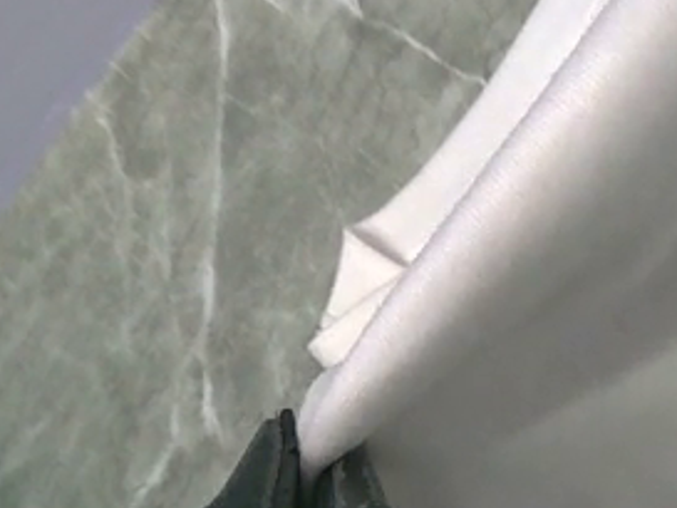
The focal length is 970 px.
Is the camera more than 71 centimetres away from the spot at x=291, y=402? (yes/no)
=> No.
Camera distance of the spot at x=393, y=100?
=> About 30.4 centimetres.
What is the distance between the camera and the spot at x=142, y=412?
=> About 33.7 centimetres.
From where this photo was taken, how far away is the spot at x=97, y=234?
=> About 37.5 centimetres.
